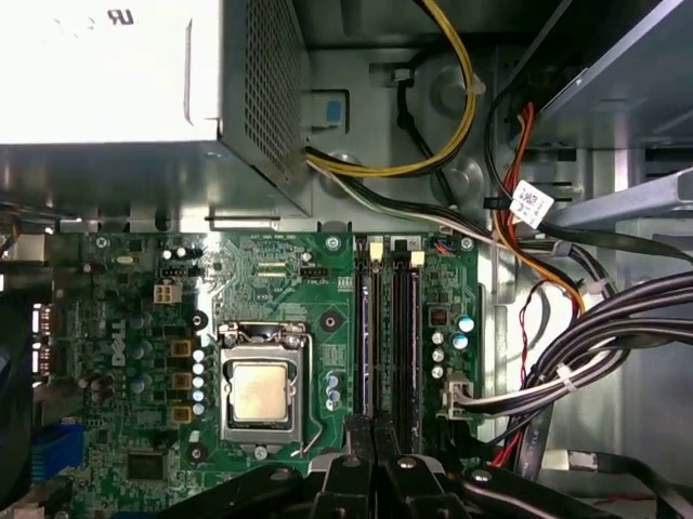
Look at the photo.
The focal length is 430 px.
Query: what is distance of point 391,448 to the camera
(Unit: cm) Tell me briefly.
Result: The range from the camera to point 391,448 is 12.3 cm.
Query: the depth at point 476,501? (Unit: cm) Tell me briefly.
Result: The distance from the camera to point 476,501 is 9.6 cm.
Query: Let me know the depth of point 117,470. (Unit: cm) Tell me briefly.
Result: The camera sees point 117,470 at a depth of 24.2 cm.
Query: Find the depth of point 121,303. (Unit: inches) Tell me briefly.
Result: In camera coordinates, point 121,303 has a depth of 9.6 in.
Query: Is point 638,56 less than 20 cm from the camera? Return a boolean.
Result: True
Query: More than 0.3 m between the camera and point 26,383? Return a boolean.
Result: False
